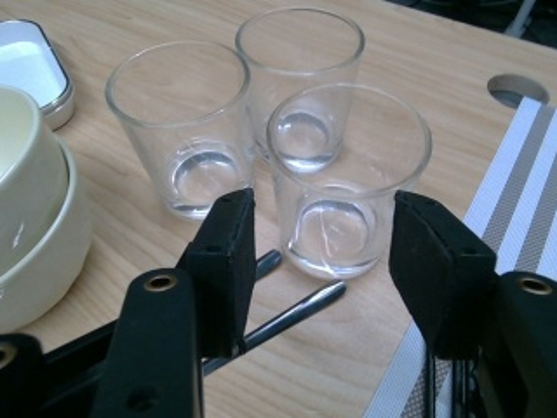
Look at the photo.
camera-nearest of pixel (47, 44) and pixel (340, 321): Pixel (340, 321)
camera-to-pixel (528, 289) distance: 67 mm
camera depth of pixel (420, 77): 327 mm
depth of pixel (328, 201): 153 mm
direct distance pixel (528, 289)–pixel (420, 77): 301 mm
